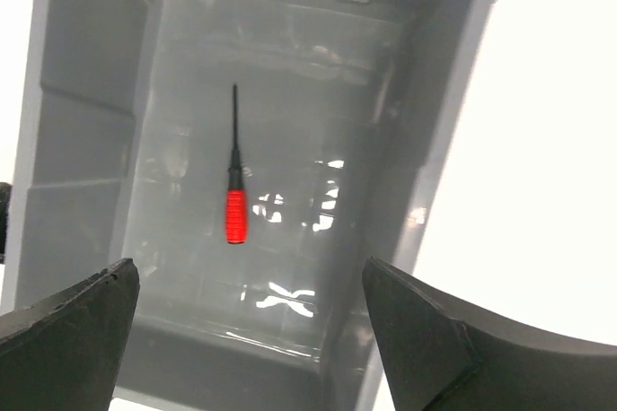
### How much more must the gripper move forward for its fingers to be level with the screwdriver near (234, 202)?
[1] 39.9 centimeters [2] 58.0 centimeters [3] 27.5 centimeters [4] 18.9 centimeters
[4]

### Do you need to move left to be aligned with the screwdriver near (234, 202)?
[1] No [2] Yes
[2]

